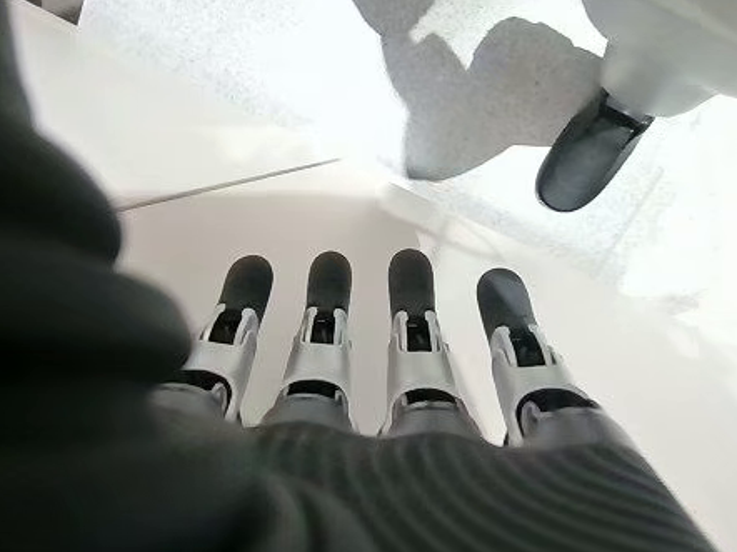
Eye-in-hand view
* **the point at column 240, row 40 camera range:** 55.3 cm
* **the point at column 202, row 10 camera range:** 55.1 cm
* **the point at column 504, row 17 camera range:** 50.8 cm
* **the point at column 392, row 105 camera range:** 54.5 cm
